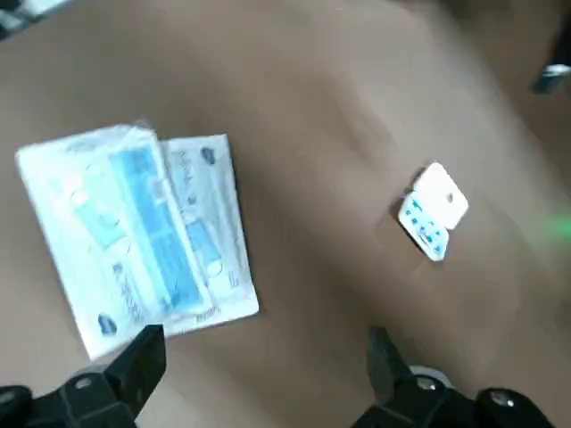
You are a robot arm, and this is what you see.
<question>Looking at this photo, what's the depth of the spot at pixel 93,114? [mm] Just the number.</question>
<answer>420</answer>
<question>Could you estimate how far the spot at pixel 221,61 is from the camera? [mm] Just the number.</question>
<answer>493</answer>
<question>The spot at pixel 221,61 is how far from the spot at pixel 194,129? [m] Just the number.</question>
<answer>0.112</answer>
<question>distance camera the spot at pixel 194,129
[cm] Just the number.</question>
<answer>46.7</answer>
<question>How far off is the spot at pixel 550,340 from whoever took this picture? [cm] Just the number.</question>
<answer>72.3</answer>
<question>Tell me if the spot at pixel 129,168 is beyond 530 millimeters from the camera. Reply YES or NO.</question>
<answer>NO</answer>
